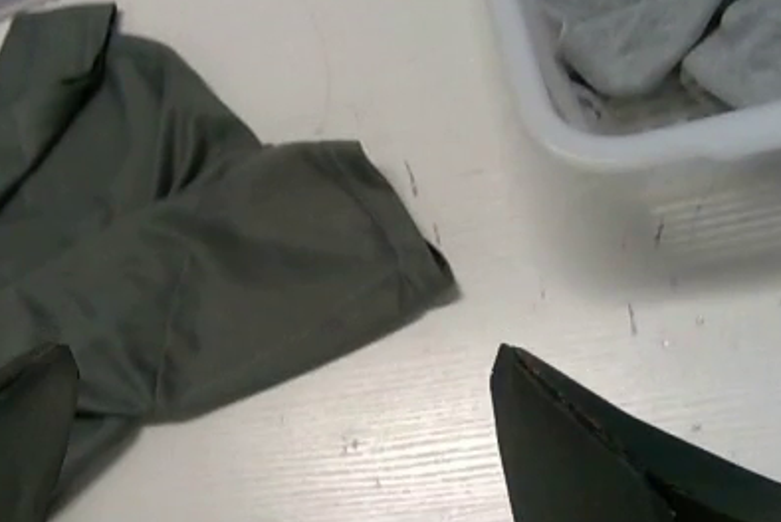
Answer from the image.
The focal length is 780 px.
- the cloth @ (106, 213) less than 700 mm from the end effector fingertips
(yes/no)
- yes
